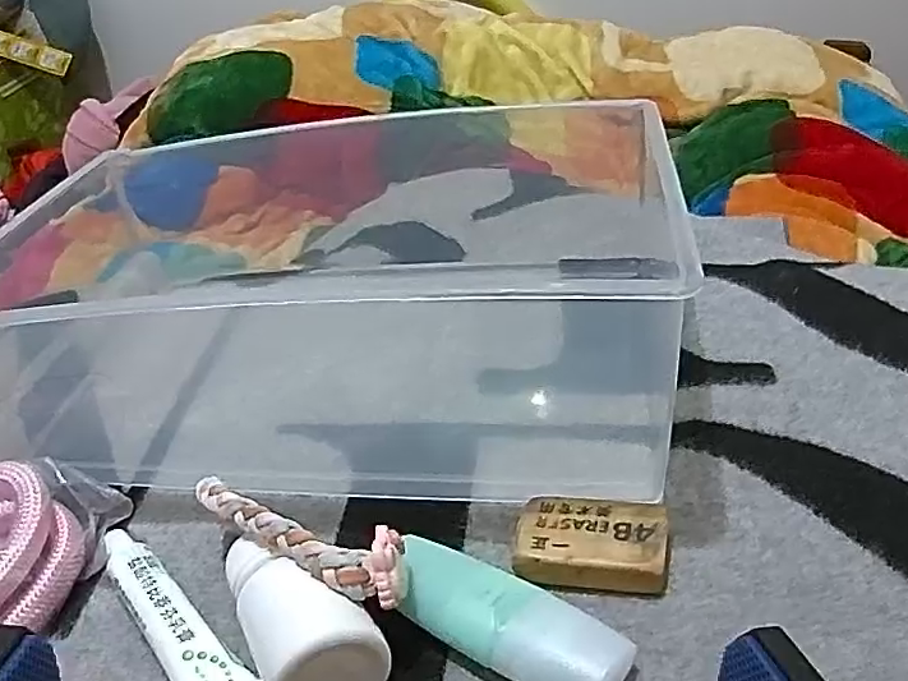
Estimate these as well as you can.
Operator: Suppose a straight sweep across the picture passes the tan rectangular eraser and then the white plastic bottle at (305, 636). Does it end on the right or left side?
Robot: Left.
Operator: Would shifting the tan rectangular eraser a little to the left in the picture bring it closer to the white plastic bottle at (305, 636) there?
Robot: Yes.
